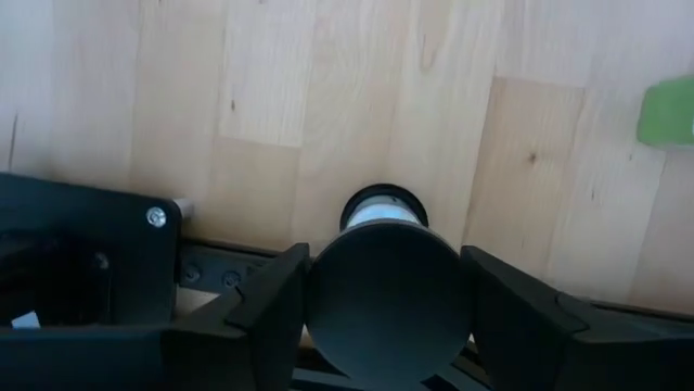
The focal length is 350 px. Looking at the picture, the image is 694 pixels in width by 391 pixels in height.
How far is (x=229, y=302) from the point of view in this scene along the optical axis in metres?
0.068

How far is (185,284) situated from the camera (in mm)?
180

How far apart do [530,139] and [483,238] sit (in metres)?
0.057

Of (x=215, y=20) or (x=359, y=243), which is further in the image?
(x=215, y=20)

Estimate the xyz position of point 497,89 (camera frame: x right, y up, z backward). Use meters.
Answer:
(0.075, 0.056, -0.178)

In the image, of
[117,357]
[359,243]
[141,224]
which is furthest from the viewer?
[141,224]

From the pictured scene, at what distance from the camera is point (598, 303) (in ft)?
0.617

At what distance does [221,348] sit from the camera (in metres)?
0.051

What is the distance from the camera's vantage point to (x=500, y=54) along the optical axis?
6.90 inches

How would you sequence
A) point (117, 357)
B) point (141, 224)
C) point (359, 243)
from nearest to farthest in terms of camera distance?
point (117, 357), point (359, 243), point (141, 224)

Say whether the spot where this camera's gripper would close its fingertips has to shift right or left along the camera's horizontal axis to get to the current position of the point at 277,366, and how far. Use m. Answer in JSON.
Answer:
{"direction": "left", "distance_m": 0.026}

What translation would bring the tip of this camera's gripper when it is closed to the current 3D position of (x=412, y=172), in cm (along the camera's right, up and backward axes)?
(2.3, 3.3, -7.6)

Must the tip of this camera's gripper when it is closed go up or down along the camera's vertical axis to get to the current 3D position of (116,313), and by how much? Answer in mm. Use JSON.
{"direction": "down", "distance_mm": 39}

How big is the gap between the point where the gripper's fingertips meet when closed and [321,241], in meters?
0.088

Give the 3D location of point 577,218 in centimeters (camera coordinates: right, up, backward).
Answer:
(12.1, -1.0, -18.6)

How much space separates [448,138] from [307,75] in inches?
3.14

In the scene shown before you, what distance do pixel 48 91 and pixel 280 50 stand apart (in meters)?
0.129

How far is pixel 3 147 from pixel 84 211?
0.070m

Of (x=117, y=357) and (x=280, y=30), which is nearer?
(x=117, y=357)

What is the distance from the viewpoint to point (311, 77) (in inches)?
7.12

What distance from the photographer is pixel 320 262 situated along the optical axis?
0.299ft

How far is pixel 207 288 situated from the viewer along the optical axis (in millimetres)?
178

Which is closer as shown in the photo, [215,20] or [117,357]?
[117,357]

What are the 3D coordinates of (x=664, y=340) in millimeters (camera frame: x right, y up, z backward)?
(38, -17, -42)

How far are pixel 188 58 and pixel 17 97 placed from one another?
0.320 feet

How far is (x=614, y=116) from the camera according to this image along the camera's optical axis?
17.8 centimetres

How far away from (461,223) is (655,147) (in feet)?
0.345
